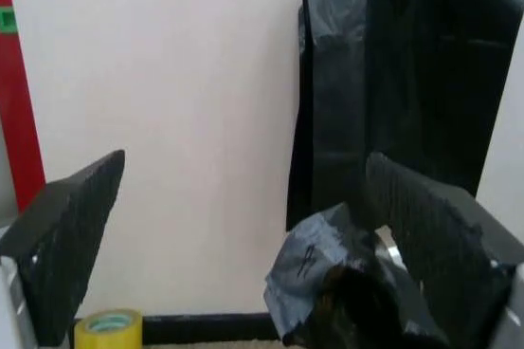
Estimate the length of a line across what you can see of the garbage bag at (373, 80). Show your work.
Physical size ≈ 30.6 cm
Opposite edges: (299, 76), (502, 89)
Size in pixels = √((502 − 299)² + (89 − 76)²) = 203 px
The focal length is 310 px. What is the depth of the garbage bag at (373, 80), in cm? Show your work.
Depth = focal length × physical size ÷ size in pixels = 310 × 30.6 ÷ 203 = 46.7 cm
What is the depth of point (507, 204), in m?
0.567
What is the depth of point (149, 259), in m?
0.609
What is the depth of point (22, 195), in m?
0.713
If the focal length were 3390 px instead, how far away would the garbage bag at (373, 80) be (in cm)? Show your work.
Depth = focal length × physical size ÷ size in pixels = 3390 × 30.6 ÷ 203 = 511.0 cm
